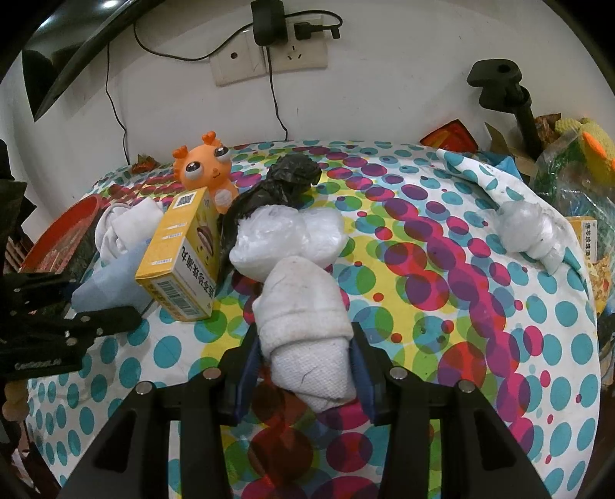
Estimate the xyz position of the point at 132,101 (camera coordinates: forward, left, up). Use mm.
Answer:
(282, 334, 319)

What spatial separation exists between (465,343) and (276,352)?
10.9 cm

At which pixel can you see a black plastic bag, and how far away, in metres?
[277, 188], 0.175 metres

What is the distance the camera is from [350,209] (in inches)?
7.95

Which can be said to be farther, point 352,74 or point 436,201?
point 352,74

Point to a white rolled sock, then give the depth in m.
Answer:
(304, 319), 0.097 m

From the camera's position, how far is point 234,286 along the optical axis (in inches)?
6.41

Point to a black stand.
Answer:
(507, 92)

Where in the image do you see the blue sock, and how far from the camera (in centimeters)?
(112, 280), 13.0 centimeters

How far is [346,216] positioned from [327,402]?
0.148 meters

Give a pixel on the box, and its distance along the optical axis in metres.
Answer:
(181, 253), 0.121 metres

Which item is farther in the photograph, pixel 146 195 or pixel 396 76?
pixel 146 195

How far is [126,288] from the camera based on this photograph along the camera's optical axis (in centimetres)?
13.6

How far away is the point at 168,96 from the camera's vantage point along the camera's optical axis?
0.282 metres

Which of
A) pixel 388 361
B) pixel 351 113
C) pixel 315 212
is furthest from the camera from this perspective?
pixel 351 113

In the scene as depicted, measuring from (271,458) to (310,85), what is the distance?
0.388 m

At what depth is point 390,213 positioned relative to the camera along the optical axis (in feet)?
0.630

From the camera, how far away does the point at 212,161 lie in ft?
0.600

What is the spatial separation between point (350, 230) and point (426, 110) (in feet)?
0.799

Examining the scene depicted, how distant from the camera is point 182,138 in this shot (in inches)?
13.74

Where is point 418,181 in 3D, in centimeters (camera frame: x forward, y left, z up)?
(22.2, -12.4, 9.0)

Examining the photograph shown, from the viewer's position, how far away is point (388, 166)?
0.816ft
